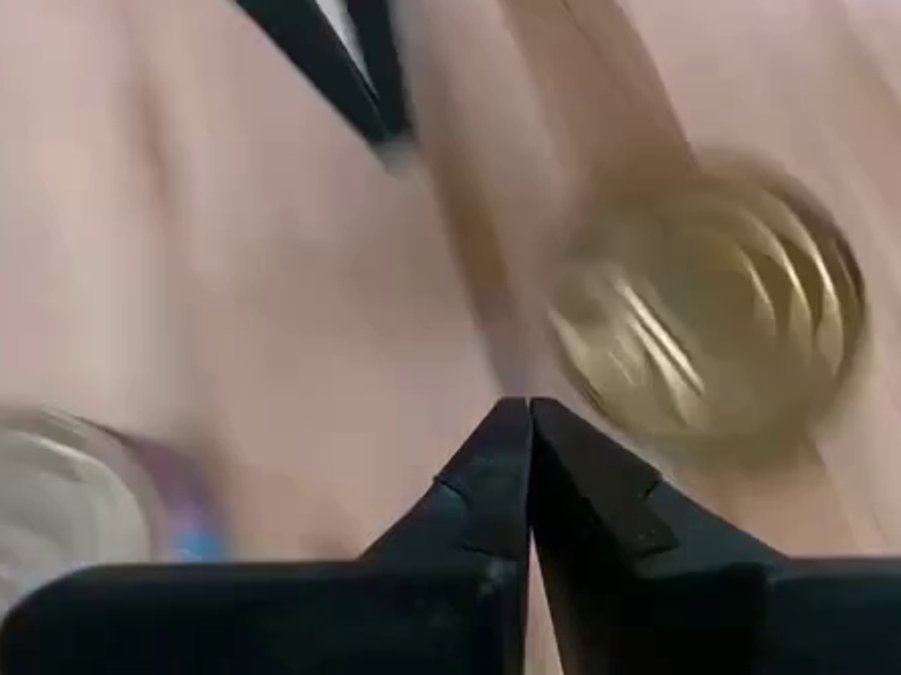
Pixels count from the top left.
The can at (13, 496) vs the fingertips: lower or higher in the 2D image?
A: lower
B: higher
A: lower
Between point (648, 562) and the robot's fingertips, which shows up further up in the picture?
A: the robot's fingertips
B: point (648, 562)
A: the robot's fingertips
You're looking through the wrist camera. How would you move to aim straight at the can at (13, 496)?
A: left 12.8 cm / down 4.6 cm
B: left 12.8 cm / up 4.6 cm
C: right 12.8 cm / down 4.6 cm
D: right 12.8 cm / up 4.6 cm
A: left 12.8 cm / down 4.6 cm
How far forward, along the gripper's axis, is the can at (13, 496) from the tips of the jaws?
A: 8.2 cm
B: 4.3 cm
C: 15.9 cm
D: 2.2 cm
B: 4.3 cm
